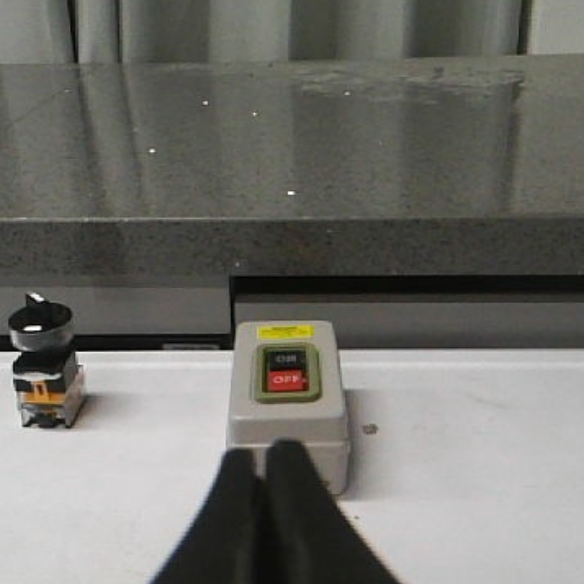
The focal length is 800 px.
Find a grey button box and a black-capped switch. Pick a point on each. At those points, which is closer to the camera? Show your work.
Grey button box: at (292, 416), depth ≈ 38.2 cm
Black-capped switch: at (46, 363), depth ≈ 44.6 cm
Depths: 38.2 < 44.6
Closer to the camera: grey button box
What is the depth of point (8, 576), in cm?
36.1
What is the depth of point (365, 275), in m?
0.509
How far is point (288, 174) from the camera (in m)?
0.587
